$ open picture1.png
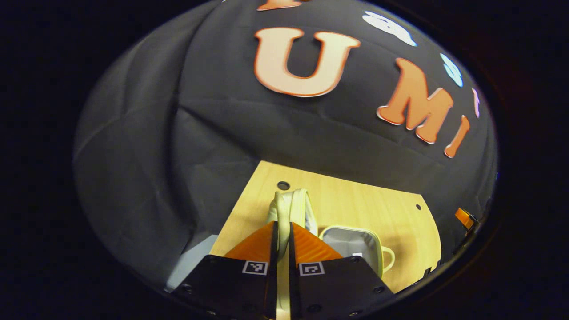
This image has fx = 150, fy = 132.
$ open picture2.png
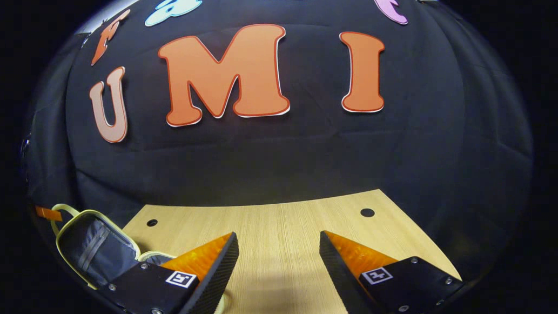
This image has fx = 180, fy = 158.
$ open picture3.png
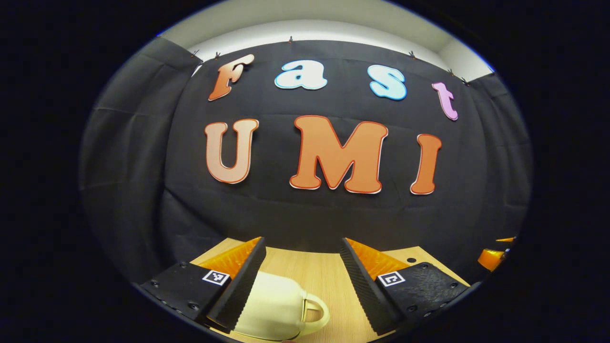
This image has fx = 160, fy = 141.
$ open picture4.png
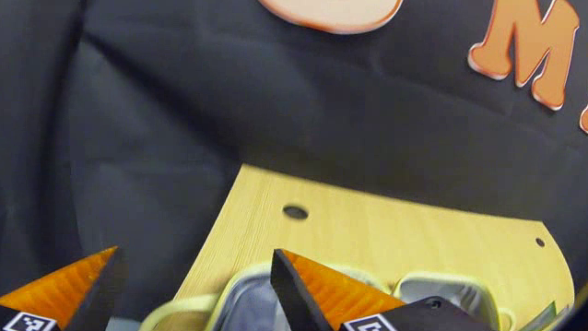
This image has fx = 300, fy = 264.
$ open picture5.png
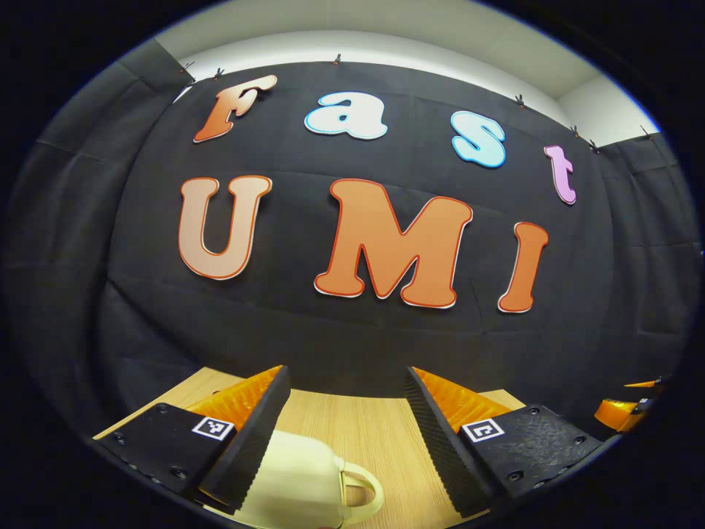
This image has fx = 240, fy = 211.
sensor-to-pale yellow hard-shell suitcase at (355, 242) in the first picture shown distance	14.3 inches
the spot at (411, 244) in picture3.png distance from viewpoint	11.4 inches
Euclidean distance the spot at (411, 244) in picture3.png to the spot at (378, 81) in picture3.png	19.0 inches
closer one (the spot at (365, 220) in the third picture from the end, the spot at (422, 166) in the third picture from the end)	the spot at (422, 166) in the third picture from the end
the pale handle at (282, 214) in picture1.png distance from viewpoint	5.8 inches
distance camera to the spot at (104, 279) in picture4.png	3.9 inches
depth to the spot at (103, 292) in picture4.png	3.7 inches
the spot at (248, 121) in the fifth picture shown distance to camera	13.0 inches
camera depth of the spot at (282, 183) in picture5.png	13.2 inches
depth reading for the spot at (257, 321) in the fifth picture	14.7 inches
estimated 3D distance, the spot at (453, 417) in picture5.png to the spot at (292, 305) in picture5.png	12.2 inches
